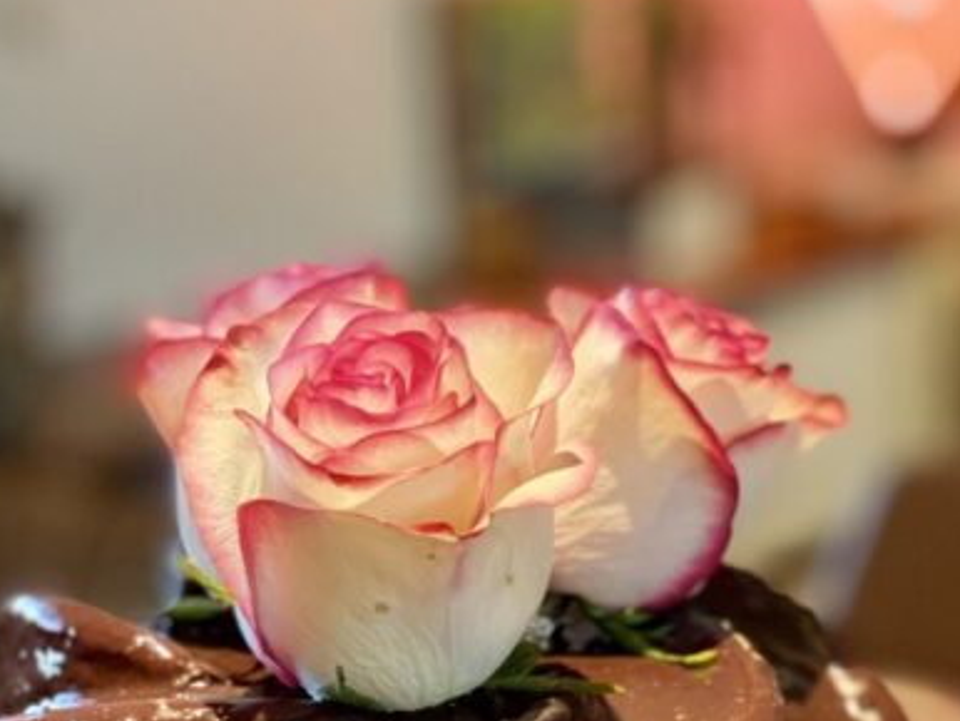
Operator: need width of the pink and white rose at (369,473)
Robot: Approx. 6.6cm
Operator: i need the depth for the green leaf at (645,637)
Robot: Approx. 61.7cm
